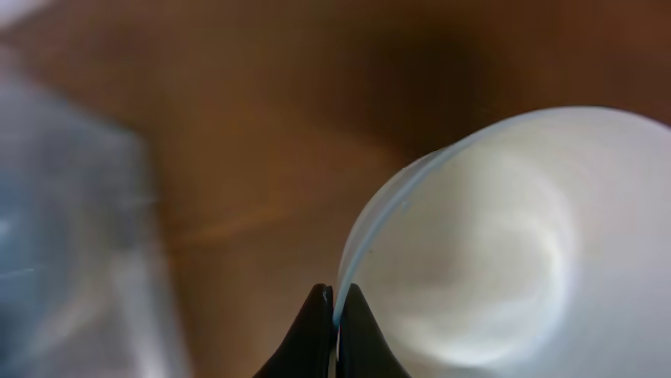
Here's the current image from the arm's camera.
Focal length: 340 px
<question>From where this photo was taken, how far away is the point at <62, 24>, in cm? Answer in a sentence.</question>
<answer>Looking through the camera, the point at <62, 24> is about 40.4 centimeters away.</answer>
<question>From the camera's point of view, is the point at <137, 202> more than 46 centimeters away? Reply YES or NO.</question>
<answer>NO</answer>
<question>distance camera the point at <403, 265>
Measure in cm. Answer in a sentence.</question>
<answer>From where the picture was taken, the point at <403, 265> is about 12.4 centimeters away.</answer>
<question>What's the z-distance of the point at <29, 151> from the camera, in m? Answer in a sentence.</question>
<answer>From where the picture was taken, the point at <29, 151> is about 0.381 meters away.</answer>
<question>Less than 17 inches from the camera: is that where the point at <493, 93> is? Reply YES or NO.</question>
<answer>YES</answer>
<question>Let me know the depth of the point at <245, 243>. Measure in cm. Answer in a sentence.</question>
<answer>The point at <245, 243> sits 30.8 centimeters from the camera.</answer>
